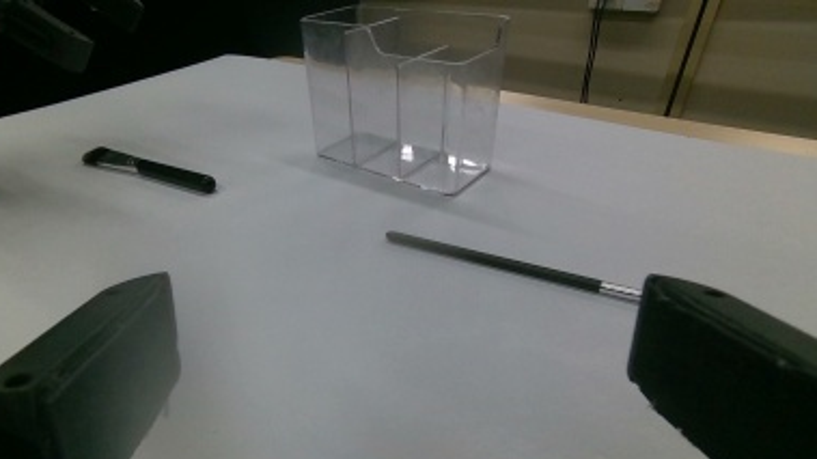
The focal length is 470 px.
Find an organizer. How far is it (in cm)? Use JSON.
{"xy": [402, 63], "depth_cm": 27.8}
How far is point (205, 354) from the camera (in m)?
0.208
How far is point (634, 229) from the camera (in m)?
0.265
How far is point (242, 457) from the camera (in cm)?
16.6
